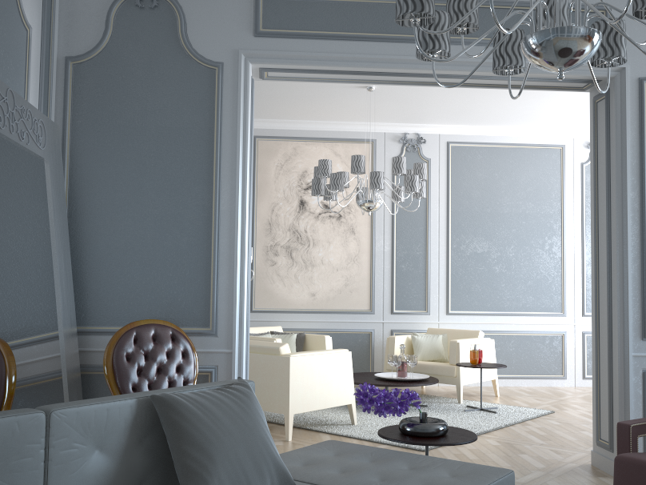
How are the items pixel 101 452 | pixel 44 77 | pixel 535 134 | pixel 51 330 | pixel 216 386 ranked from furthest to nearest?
pixel 535 134
pixel 44 77
pixel 51 330
pixel 216 386
pixel 101 452

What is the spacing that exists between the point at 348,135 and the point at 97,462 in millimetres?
5934

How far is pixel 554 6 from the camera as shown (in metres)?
2.33

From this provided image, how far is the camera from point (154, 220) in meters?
3.68

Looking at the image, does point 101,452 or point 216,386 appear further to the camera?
point 216,386

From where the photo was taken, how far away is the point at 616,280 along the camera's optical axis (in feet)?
12.8

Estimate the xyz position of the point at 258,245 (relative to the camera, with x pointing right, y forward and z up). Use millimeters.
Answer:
(-669, 7353, -29)

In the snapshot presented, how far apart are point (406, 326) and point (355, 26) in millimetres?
4183

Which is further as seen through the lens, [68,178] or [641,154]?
[641,154]

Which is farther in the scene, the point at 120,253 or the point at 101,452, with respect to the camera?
the point at 120,253

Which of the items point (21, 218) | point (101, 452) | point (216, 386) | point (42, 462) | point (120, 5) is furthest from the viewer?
point (120, 5)

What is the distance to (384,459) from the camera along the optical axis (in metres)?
2.61

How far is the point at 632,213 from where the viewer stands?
3892 mm

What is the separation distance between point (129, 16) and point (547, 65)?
2435mm

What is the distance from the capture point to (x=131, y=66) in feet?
12.2

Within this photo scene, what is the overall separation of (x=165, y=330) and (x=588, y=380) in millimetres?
5524

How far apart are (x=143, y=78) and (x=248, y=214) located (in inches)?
35.6

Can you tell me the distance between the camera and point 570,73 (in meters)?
3.93

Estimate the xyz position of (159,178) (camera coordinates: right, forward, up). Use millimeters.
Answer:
(-855, 3700, 336)

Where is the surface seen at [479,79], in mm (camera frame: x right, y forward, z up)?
(874, 3977, 910)

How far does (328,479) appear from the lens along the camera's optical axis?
2.31 meters

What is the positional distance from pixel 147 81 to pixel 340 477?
2.35m

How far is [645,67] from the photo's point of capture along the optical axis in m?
3.95
